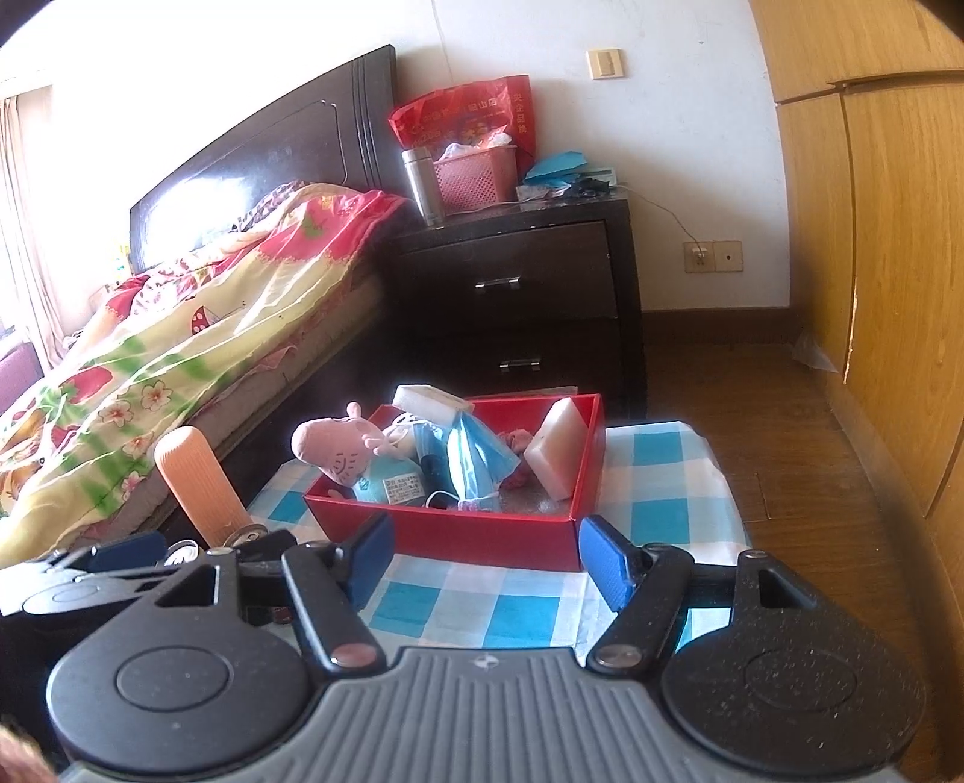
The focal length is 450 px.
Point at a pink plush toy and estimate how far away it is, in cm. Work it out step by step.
Position in the image: (343, 447)
Edges: (329, 418), (360, 475)
Span in pixels = √((360 − 329)² + (475 − 418)²) = 65 px
True span ≈ 6.7 cm
Distance from the camera = focal length × true span ÷ span in pixels = 450 × 6.7 ÷ 65 = 46.4 cm
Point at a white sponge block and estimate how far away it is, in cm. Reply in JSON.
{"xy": [553, 455], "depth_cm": 40.7}
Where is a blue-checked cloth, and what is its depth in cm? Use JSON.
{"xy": [664, 488], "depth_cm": 42.4}
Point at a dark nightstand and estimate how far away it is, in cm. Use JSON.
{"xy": [513, 297], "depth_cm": 88.8}
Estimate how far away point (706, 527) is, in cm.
36.8
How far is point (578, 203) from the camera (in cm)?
75.2
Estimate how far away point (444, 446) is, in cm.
45.3
